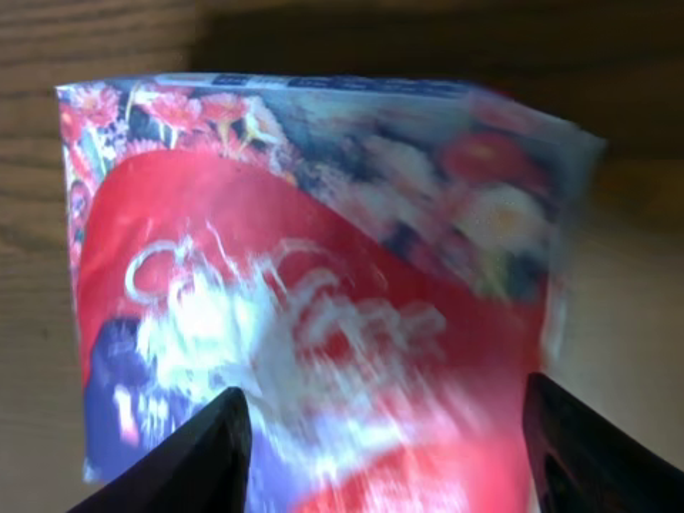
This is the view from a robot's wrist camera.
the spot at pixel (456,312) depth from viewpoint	4.2 inches.
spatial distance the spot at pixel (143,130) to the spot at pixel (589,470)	4.8 inches.
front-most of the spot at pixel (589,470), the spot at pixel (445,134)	The spot at pixel (589,470).
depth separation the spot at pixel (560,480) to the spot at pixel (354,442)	1.7 inches.
